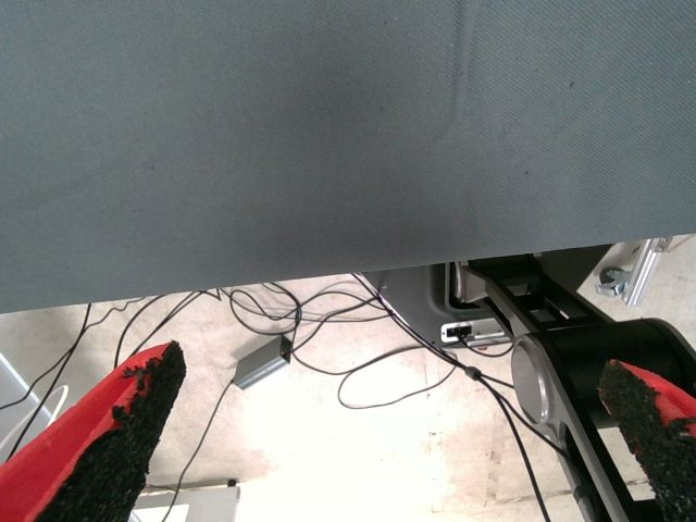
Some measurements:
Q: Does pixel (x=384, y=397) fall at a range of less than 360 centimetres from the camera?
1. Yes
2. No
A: 1. Yes
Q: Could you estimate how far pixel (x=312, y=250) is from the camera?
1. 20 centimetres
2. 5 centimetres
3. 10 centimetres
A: 1. 20 centimetres
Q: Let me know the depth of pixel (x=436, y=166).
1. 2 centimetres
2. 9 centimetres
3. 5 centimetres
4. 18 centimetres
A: 4. 18 centimetres
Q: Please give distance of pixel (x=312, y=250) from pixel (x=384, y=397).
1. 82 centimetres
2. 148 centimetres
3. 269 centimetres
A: 2. 148 centimetres
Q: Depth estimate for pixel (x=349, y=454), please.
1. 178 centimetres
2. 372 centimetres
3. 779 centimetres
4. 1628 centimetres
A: 1. 178 centimetres
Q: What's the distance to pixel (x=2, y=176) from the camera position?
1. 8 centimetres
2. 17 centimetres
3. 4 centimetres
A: 2. 17 centimetres
